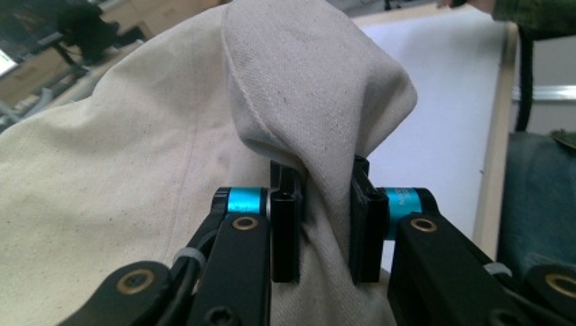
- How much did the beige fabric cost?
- The photo can't show what the fabric cost.
- Find the depth of the point at <319, 122>.
- 3.6 inches, roughly.
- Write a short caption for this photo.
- Robot gripper pinching beige cloth
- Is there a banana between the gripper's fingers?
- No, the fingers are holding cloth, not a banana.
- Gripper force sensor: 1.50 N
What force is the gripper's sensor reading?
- The gripper force sensor reads 1.50 N.
